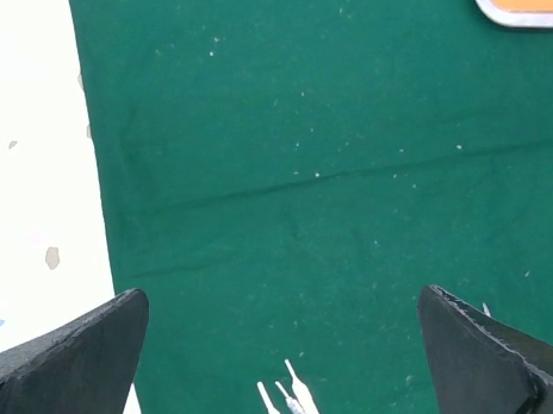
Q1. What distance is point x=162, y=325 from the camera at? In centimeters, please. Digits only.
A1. 38.8

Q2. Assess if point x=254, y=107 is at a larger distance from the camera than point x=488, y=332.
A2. yes

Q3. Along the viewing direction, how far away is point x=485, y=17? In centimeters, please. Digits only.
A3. 41.0

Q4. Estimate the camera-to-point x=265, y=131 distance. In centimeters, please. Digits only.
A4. 39.9

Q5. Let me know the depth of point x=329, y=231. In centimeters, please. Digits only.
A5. 39.5

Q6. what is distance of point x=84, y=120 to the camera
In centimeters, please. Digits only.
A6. 39.9

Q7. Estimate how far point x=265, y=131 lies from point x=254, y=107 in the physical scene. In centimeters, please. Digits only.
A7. 2.2

